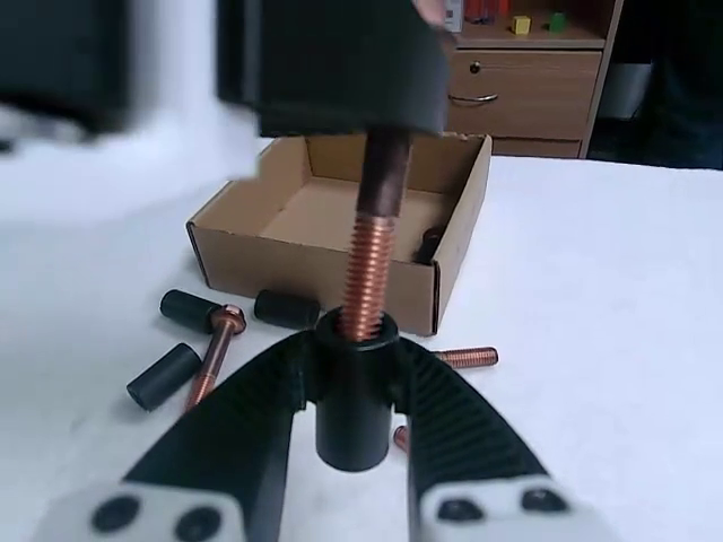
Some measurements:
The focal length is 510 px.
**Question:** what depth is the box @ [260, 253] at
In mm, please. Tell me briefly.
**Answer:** Looks like 281mm.

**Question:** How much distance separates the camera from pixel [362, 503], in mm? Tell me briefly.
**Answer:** Roughly 215mm from the viewpoint.

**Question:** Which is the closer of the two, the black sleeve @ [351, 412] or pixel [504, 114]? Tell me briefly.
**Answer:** Going with the black sleeve @ [351, 412].

